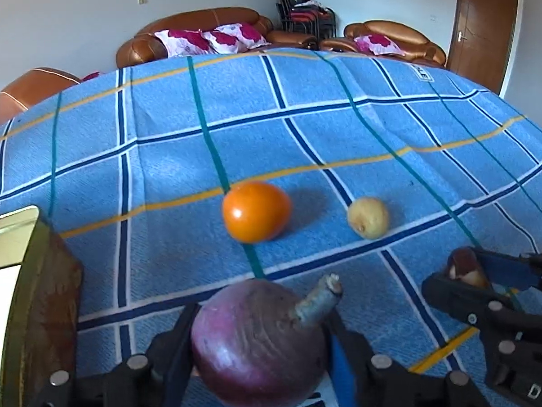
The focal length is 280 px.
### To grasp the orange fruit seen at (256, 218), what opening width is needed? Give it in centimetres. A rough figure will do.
It's about 4 centimetres across.

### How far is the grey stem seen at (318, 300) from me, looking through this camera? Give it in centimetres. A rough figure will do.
Roughly 8 centimetres.

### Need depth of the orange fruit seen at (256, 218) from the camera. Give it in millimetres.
I'd say 143 millimetres.

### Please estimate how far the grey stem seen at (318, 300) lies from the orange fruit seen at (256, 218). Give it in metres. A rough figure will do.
approx 0.07 metres

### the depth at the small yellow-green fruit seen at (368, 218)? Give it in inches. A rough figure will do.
It's about 6 inches away.

